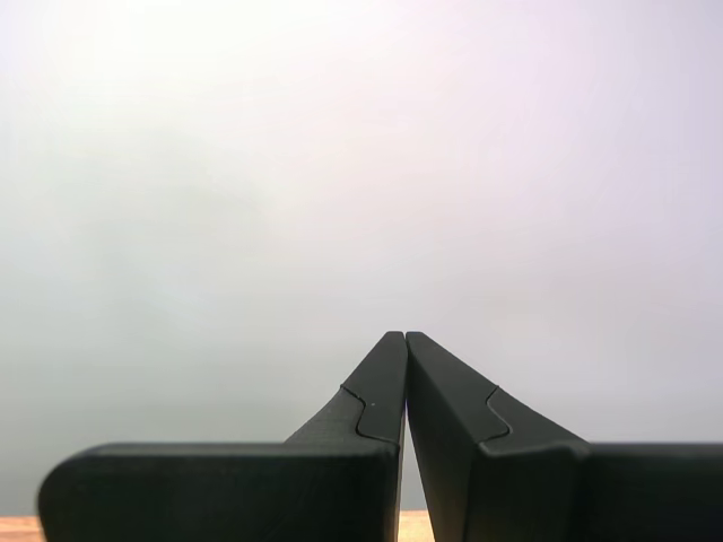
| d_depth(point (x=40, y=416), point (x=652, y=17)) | 195 millimetres. |
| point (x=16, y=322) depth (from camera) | 936 millimetres. |
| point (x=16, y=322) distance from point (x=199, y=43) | 696 millimetres. |
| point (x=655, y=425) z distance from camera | 1003 millimetres. |
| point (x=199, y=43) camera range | 803 millimetres. |
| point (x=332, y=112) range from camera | 835 millimetres. |
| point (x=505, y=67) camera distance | 826 millimetres. |
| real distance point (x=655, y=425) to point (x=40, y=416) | 1397 millimetres. |
